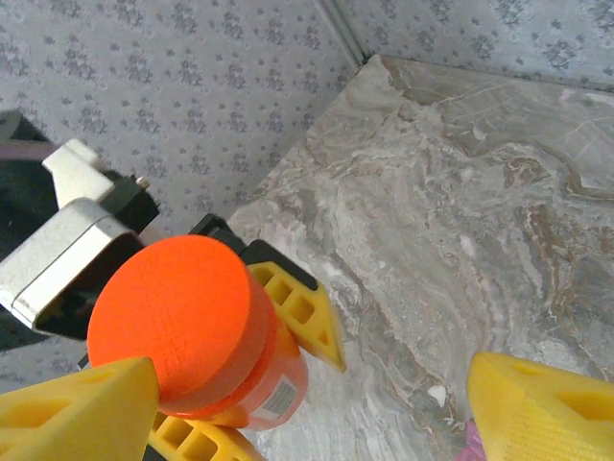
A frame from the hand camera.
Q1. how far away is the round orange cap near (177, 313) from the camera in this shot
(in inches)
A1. About 4.0 inches.

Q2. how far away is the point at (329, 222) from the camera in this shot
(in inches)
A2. About 24.2 inches.

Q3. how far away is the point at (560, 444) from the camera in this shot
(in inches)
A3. About 2.4 inches.

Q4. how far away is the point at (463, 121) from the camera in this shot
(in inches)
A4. About 22.2 inches.

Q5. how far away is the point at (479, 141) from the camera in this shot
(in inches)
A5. About 20.9 inches.

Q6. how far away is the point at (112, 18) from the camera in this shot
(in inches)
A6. About 22.8 inches.

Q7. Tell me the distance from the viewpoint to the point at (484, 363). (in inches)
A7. About 3.4 inches.

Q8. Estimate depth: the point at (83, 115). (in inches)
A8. About 24.2 inches.

